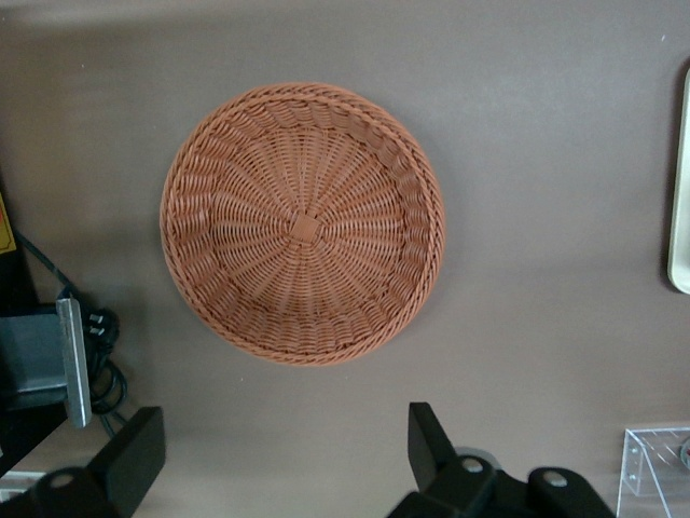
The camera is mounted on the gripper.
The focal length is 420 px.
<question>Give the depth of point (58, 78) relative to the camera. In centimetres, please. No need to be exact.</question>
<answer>It's 45 centimetres away.</answer>
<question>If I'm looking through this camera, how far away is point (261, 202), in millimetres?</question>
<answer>I'd say 461 millimetres.</answer>
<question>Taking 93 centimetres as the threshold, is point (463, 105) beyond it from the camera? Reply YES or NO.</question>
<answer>NO.</answer>
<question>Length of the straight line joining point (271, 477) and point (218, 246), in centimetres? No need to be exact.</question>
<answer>They're about 33 centimetres apart.</answer>
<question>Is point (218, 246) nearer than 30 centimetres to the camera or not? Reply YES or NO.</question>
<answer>NO.</answer>
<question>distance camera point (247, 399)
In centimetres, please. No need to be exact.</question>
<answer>54 centimetres.</answer>
